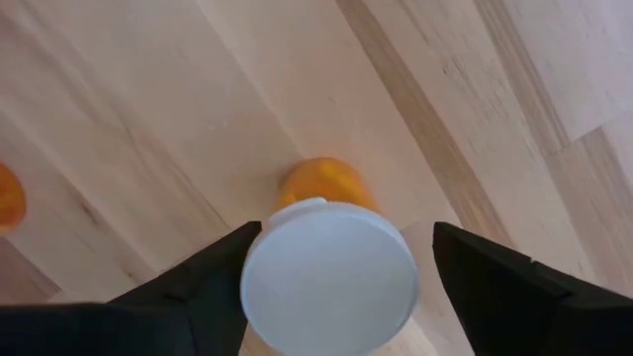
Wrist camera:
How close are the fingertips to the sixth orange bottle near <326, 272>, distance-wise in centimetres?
~3.5 centimeters.
